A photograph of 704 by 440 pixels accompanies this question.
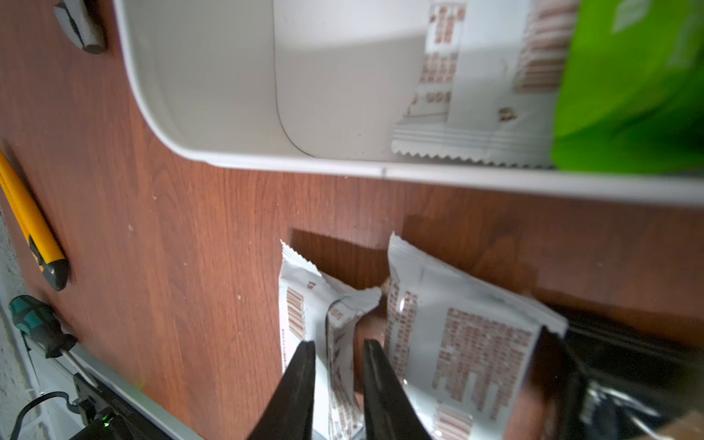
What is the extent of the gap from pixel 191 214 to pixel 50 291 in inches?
12.35

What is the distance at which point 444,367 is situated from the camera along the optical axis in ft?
0.290

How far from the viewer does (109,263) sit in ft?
0.712

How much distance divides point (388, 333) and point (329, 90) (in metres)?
0.092

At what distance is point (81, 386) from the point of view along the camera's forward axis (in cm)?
29.3

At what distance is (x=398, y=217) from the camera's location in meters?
0.097

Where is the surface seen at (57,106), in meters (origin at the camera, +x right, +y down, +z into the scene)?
(-0.232, -0.084, 0.199)

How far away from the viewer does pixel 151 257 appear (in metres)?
0.184

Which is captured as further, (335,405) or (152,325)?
(152,325)

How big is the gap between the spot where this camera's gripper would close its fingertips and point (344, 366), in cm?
0.5

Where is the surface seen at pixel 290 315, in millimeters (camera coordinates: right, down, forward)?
(-23, 41, 110)

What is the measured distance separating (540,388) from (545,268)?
0.043 metres

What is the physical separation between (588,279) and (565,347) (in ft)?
0.069

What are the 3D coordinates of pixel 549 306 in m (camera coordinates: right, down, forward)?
(0.069, 0.028, 0.082)

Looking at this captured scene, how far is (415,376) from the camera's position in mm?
94

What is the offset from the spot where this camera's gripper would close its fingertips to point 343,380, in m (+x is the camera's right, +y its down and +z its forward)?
(0.000, 0.010, 0.003)

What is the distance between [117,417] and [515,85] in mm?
407

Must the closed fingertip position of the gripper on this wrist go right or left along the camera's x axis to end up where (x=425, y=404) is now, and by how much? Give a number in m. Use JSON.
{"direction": "right", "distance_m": 0.031}

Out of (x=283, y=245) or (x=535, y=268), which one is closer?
(x=535, y=268)

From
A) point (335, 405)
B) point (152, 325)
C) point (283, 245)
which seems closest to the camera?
point (335, 405)

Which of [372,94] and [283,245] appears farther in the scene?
[283,245]

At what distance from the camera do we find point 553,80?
2.41 inches

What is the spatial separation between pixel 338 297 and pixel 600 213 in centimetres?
8.6

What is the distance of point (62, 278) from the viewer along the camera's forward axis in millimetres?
255

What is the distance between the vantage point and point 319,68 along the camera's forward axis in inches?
3.73

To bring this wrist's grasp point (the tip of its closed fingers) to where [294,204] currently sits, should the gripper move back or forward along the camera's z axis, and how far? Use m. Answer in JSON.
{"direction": "forward", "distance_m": 0.022}

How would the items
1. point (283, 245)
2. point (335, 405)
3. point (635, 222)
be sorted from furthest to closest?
point (283, 245) > point (335, 405) > point (635, 222)
